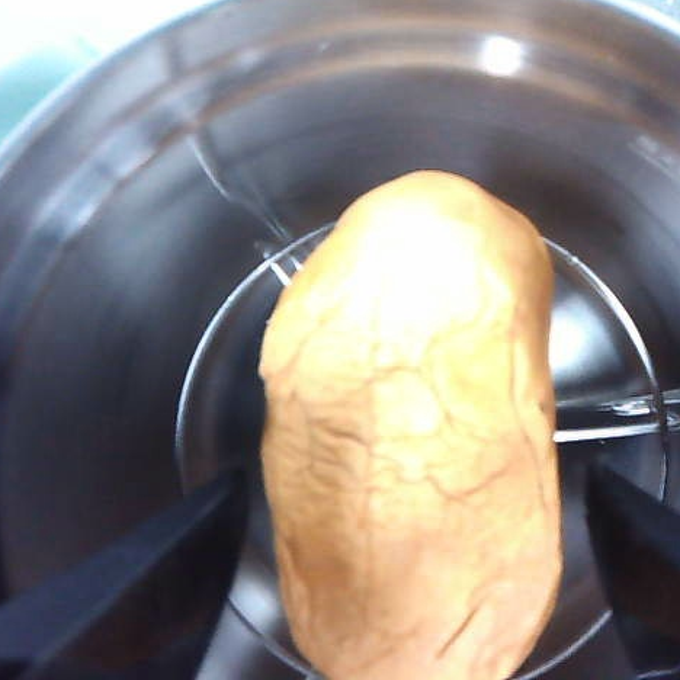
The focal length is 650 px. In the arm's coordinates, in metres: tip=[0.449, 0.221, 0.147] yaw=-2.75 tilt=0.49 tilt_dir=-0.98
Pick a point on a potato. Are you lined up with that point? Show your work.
Potato: at (409, 451)
Where the gripper would land: (420, 486)
Offset right in the picture: about 0.000 m
Offset up in the picture: about 0.009 m
Picture right, in the arm's axes = (cos(yaw), sin(yaw)) = (cos(-2.75), sin(-2.75)) = (-0.924, -0.382)
Picture up, in the arm's axes = (-sin(yaw), cos(yaw)) = (0.382, -0.924)
Move = offset right * picture right + offset up * picture up = 0.000 * (-0.924, -0.382) + 0.009 * (0.382, -0.924) = (0.003, -0.008) m
New position = tip + move = (0.449, 0.221) + (0.003, -0.008) = (0.452, 0.213) m
Distance to move = sqrt(0.003^2 + (-0.008)^2) = 0.009 m
Lined up (within 0.02 m)? 0.009 < 0.02, so yes
